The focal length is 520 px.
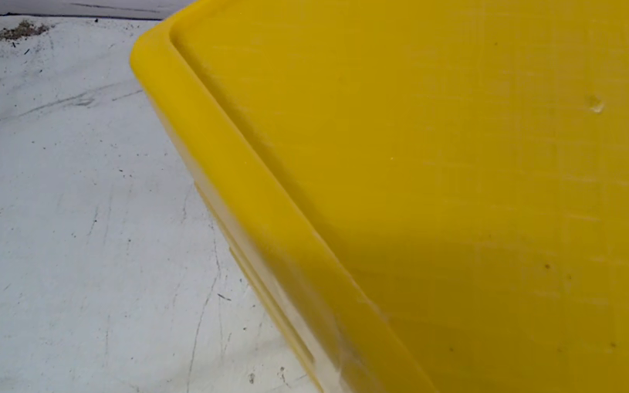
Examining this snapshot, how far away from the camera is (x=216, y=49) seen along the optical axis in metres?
0.156

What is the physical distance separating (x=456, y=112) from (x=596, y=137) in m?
0.035

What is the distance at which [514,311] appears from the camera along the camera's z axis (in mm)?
119

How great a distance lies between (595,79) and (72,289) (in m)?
0.346

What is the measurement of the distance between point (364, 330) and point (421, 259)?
0.86 inches

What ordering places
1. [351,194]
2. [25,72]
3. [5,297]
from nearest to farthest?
[351,194], [5,297], [25,72]

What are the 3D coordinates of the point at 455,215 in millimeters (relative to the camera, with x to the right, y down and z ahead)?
(35, 5, 130)

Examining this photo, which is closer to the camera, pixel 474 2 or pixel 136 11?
pixel 474 2

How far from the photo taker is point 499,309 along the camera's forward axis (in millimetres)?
119

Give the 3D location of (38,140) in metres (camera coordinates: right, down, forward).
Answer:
(-0.229, -0.043, 0.424)

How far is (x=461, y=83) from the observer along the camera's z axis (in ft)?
0.478

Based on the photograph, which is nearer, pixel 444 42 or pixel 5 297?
pixel 444 42

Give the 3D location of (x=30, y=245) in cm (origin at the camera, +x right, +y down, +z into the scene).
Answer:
(-21.3, 3.4, 38.3)

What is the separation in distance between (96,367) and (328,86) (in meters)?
0.279

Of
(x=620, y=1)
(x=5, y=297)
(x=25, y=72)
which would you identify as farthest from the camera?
(x=25, y=72)

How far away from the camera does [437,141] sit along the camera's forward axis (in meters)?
0.139

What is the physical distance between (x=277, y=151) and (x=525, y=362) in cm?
7.7

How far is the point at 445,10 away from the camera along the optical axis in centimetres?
15.7

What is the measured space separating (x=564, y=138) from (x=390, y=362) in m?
0.072

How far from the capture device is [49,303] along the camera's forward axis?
362 mm

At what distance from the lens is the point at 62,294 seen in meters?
0.364

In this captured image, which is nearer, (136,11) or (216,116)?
(216,116)

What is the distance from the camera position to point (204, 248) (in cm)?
37.3
